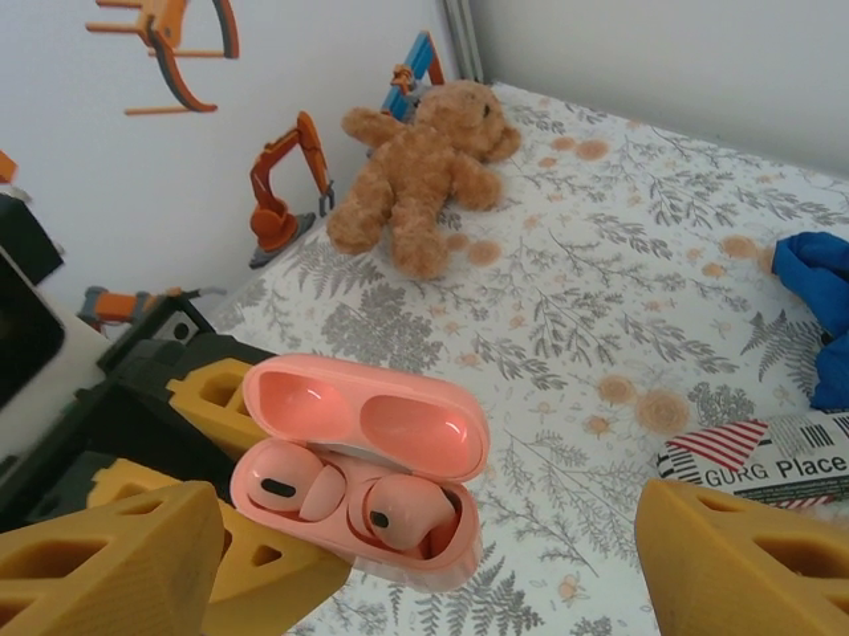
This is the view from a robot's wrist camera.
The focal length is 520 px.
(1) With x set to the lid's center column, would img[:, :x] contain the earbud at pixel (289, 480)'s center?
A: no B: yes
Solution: B
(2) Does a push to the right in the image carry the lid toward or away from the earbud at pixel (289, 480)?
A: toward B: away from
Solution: B
